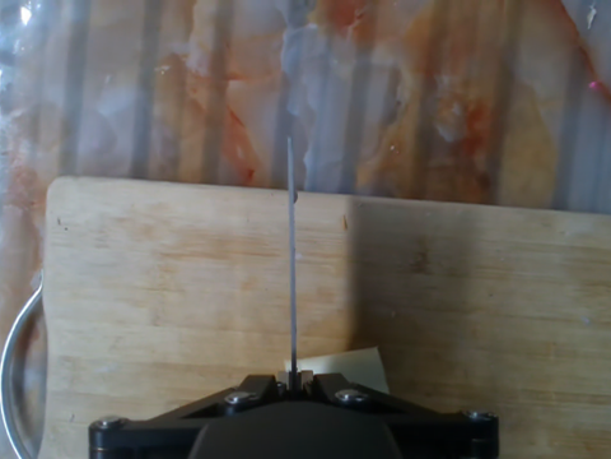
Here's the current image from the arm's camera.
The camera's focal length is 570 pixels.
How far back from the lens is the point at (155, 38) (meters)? Roughly 0.321 meters.
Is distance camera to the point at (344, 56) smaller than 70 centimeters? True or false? true
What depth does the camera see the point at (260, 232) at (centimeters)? Maybe 31.0 centimeters.
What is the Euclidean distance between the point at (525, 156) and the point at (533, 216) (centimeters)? They're about 3.7 centimeters apart.
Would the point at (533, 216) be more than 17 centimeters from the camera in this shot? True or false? true
